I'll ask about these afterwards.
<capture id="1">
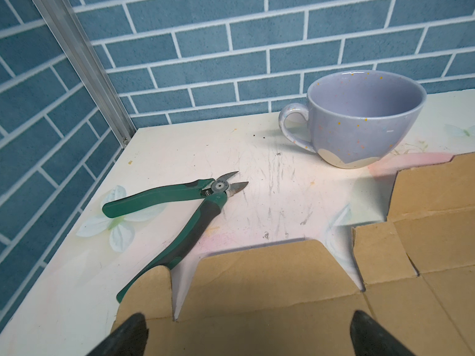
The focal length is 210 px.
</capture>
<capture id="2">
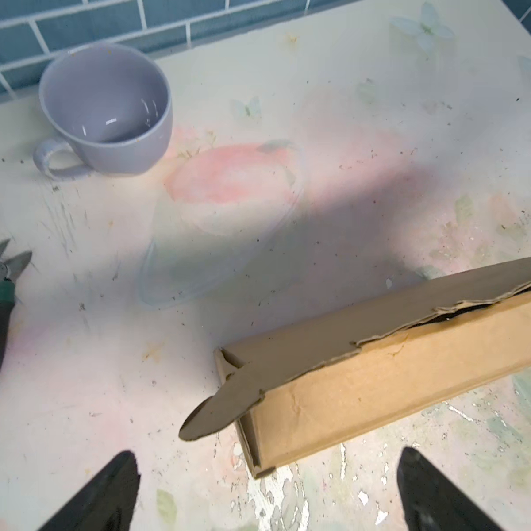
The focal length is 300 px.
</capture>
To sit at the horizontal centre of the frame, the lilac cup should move right.
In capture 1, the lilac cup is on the right.
